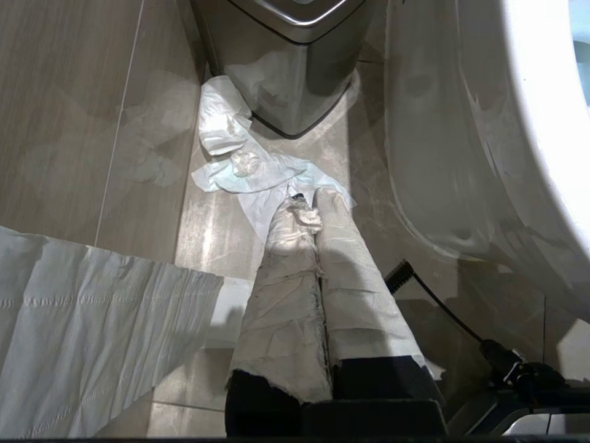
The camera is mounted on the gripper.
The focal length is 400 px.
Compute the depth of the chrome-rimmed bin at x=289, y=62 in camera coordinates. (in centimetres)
Around 44.2 cm.
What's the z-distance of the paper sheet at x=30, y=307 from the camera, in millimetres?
Around 128 mm.
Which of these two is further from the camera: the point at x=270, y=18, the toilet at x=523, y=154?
The point at x=270, y=18.
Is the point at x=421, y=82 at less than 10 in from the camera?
No.
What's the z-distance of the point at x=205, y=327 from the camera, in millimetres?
Around 493 mm.
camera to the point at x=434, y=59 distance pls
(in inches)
Around 20.9 in.
